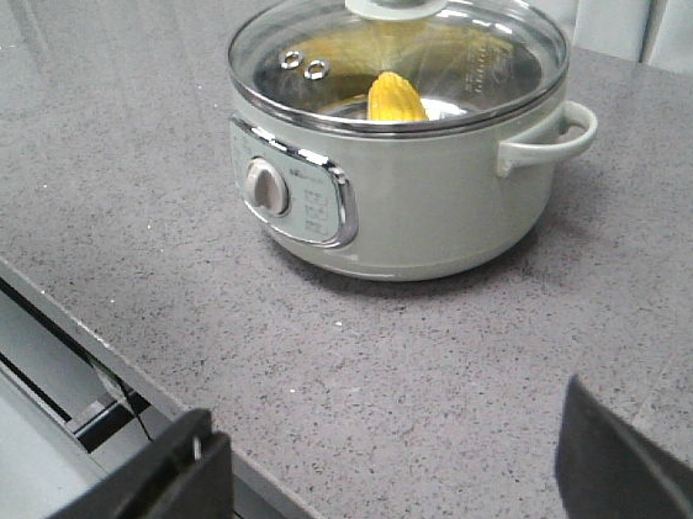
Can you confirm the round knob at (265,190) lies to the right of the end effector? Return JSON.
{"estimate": false}
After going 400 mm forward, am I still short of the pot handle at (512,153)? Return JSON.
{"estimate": false}
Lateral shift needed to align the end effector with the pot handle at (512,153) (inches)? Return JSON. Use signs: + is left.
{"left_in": -3.0}
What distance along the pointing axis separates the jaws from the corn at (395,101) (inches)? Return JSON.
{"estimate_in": 15.4}
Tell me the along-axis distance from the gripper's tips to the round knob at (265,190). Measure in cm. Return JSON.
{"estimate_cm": 29.6}
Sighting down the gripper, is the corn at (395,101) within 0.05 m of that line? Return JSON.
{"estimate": true}
